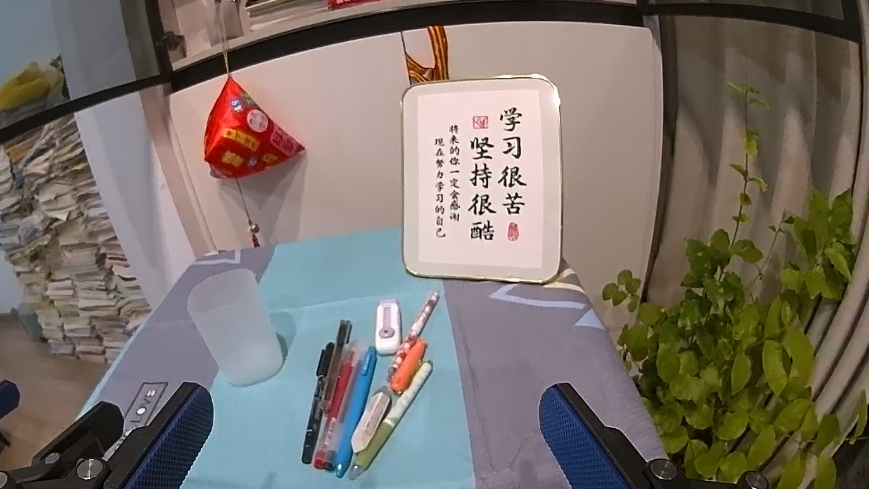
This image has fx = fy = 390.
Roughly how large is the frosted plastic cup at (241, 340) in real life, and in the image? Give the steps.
Physical size ≈ 11.6 cm
Endpoints: (214, 276), (259, 383)
Size in pixels = sqrt((259 - 214)^2 + (383 - 276)^2) = 116 px
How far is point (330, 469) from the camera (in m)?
0.270
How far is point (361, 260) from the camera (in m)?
0.546
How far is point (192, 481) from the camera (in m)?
0.270
